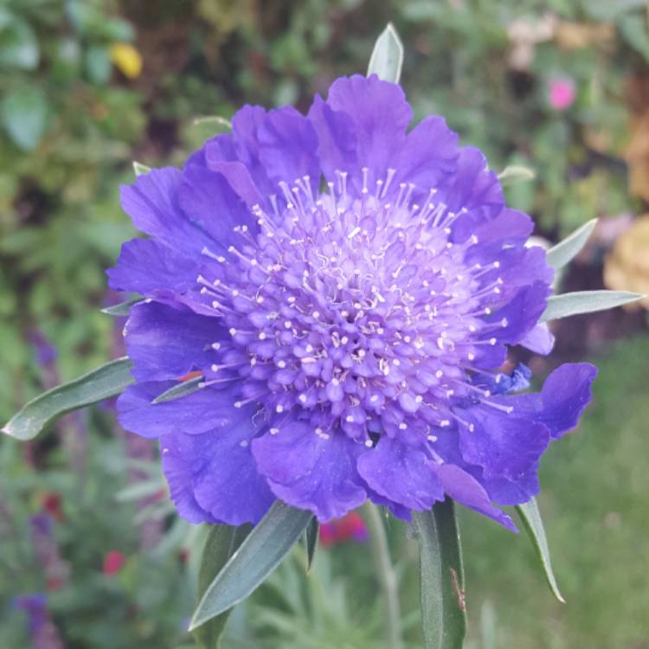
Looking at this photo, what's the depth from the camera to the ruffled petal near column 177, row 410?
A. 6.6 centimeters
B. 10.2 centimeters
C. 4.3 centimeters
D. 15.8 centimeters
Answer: D
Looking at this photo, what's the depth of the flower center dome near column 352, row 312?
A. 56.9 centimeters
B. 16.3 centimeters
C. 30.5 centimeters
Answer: B
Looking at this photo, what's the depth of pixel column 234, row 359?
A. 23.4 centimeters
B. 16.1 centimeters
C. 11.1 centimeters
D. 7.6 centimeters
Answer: B
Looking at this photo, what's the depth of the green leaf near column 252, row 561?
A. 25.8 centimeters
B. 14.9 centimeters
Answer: B
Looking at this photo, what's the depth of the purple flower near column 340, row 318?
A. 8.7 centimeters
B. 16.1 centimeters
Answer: B
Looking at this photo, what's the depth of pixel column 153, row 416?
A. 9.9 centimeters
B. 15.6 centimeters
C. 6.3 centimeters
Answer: B
